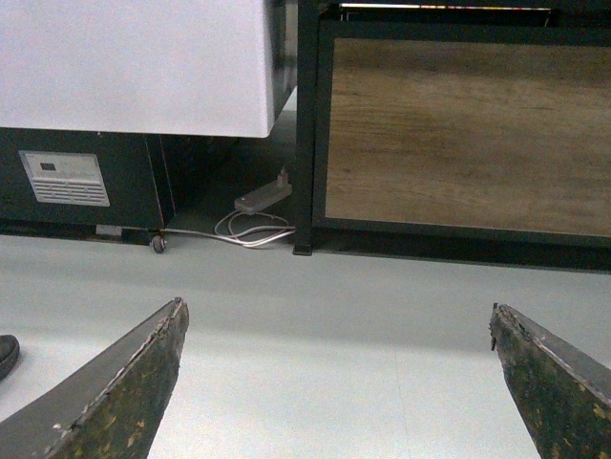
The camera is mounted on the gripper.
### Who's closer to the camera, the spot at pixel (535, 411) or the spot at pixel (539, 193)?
the spot at pixel (535, 411)

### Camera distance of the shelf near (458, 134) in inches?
31.0 inches

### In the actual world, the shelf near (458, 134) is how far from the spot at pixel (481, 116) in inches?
2.1 inches

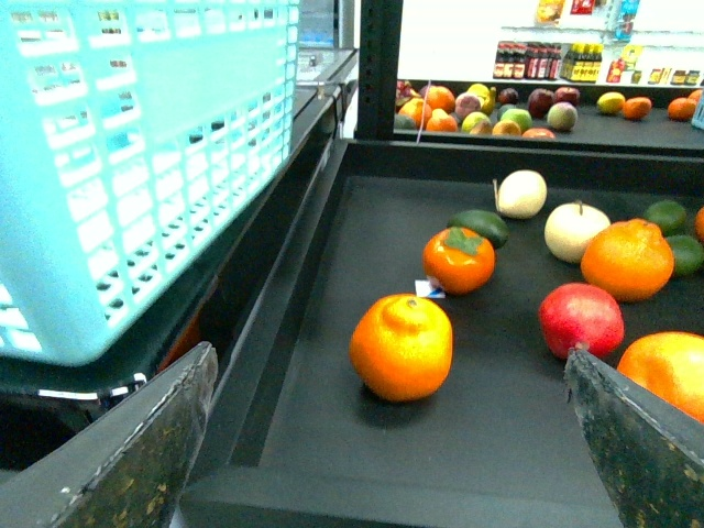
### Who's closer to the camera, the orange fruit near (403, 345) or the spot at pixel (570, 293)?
the orange fruit near (403, 345)

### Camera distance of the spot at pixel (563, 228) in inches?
24.7 inches

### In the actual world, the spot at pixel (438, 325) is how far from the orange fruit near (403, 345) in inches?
1.6 inches

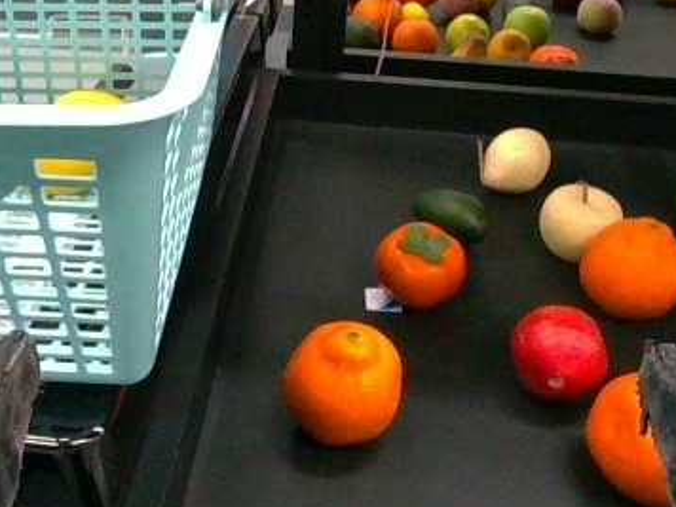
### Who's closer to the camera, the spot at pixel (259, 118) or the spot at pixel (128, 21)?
the spot at pixel (128, 21)

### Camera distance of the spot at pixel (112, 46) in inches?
23.8 inches

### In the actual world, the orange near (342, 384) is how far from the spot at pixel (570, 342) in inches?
7.7 inches

